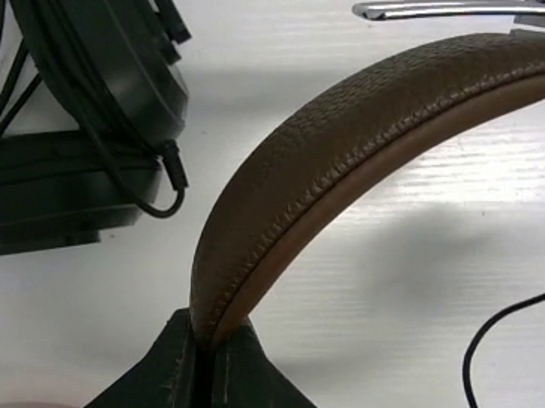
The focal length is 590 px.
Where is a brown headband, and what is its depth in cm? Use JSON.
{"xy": [424, 96], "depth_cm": 9.8}
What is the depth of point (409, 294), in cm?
30.3
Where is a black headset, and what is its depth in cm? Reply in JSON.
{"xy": [104, 29], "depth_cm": 21.0}
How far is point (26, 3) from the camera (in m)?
0.209
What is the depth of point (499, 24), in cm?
28.5
